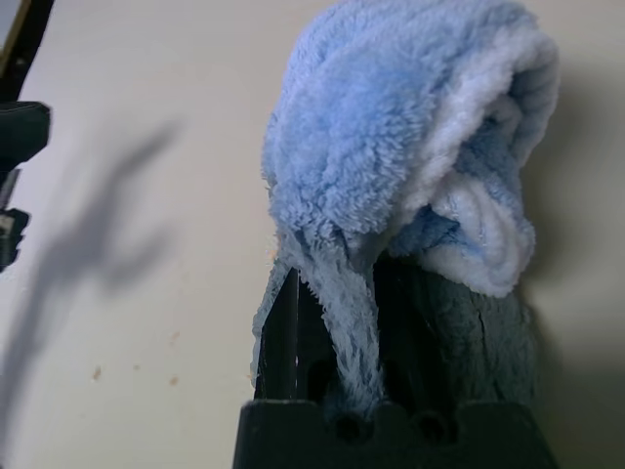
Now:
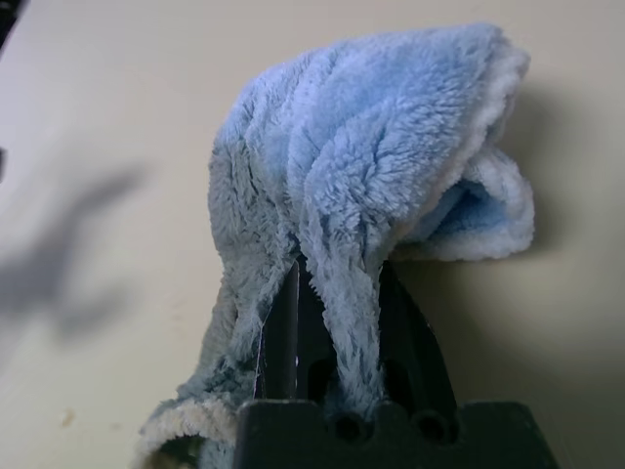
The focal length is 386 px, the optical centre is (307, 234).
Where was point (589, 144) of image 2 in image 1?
out of view
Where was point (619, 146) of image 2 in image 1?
out of view
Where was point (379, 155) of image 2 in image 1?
moved
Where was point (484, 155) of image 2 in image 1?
moved
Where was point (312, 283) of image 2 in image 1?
on the gripper
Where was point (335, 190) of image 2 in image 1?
moved
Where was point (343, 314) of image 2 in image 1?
moved
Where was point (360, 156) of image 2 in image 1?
moved
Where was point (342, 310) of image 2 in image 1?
moved
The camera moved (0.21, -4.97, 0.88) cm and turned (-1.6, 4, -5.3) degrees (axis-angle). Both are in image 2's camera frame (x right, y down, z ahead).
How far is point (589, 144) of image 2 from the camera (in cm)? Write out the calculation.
Match in image 1: out of view, so can't triangulate
Depth by eye ≈ 10.6 cm
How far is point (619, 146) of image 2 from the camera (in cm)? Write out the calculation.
Match in image 1: out of view, so can't triangulate
Depth by eye ≈ 10.2 cm
